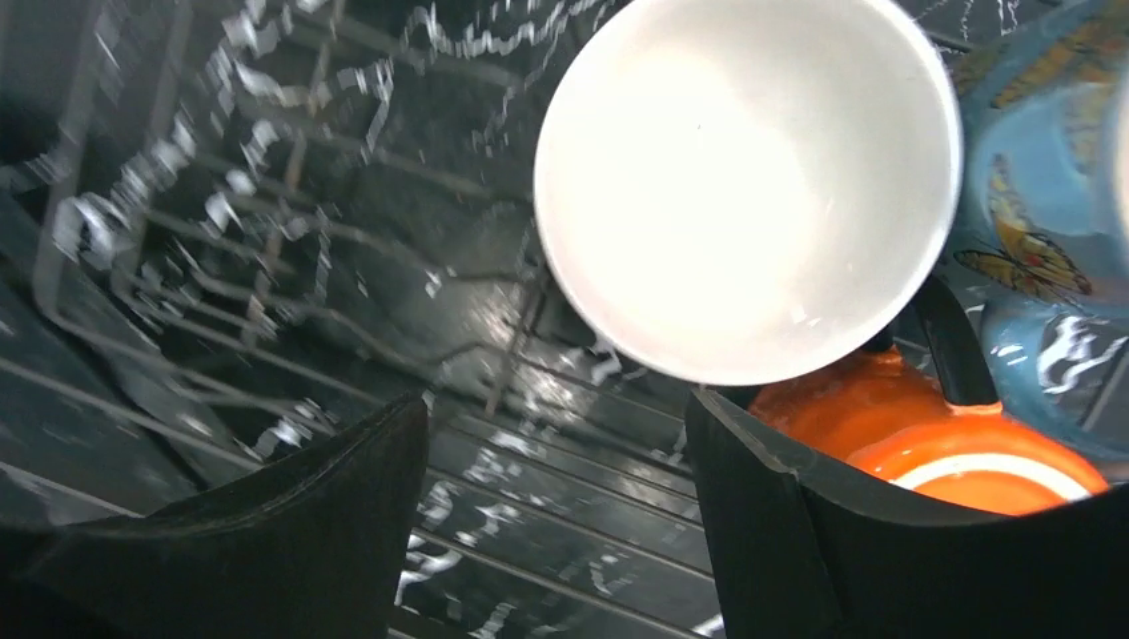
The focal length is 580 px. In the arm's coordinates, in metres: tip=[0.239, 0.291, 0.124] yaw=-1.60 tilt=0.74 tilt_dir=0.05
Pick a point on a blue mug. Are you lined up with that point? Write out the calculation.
Blue mug: pixel (1032, 173)
Spot straight below the gripper: (561, 331)
Gap right in the picture ≈ 0.114 m
Gap up in the picture ≈ 0.054 m
Picture right, in the arm's axes = (cos(yaw), sin(yaw)) = (cos(-1.60), sin(-1.60)) = (-0.029, -1.000)
Picture up, in the arm's axes = (-sin(yaw), cos(yaw)) = (1.000, -0.029)
Move = gap right × picture right + gap up × picture up = 0.114 × (-0.029, -1.000) + 0.054 × (1.000, -0.029) = (0.051, -0.116) m
Goal = tip + move = (0.239, 0.291) + (0.051, -0.116) = (0.290, 0.175) m
Length of the move = √(0.051² + (-0.116)²) = 0.127 m
Lined up (within 0.02 m)? 0.127 ≥ 0.02, so no
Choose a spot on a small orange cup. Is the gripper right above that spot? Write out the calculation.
Small orange cup: pixel (959, 439)
Spot straight below the gripper: (561, 331)
Gap right in the picture ≈ 0.106 m
Gap up in the picture ≈ -0.010 m
Picture right, in the arm's axes = (cos(yaw), sin(yaw)) = (cos(-1.60), sin(-1.60)) = (-0.029, -1.000)
Picture up, in the arm's axes = (-sin(yaw), cos(yaw)) = (1.000, -0.029)
Move = gap right × picture right + gap up × picture up = 0.106 × (-0.029, -1.000) + (-0.010) × (1.000, -0.029) = (-0.013, -0.106) m
Goal = tip + move = (0.239, 0.291) + (-0.013, -0.106) = (0.226, 0.185) m
Length of the move = √((-0.013)² + (-0.106)²) = 0.107 m
Lined up (within 0.02 m)? 0.107 ≥ 0.02, so no
